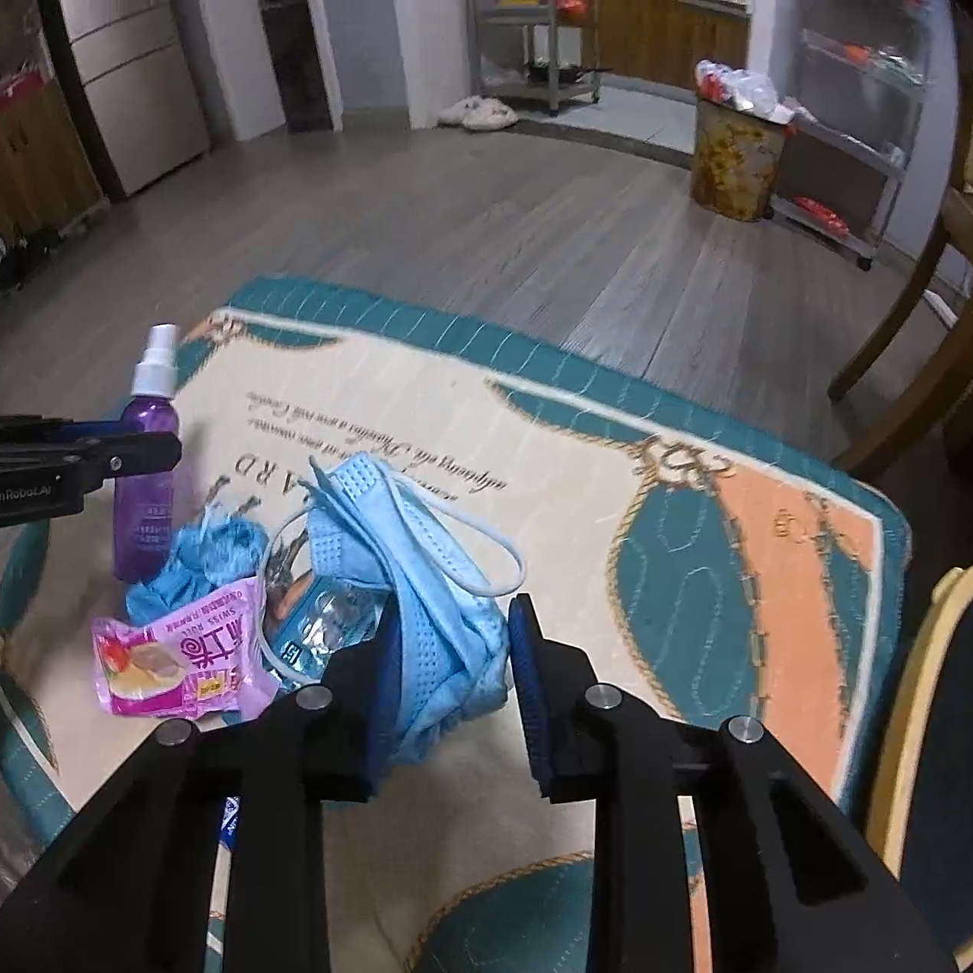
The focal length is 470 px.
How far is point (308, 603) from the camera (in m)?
0.19
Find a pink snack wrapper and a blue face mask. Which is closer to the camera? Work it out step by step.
Pink snack wrapper: at (196, 660), depth ≈ 16.4 cm
Blue face mask: at (373, 530), depth ≈ 12.0 cm
Comparison: 12.0 < 16.4
Answer: blue face mask
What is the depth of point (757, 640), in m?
0.17
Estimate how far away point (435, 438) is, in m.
0.24
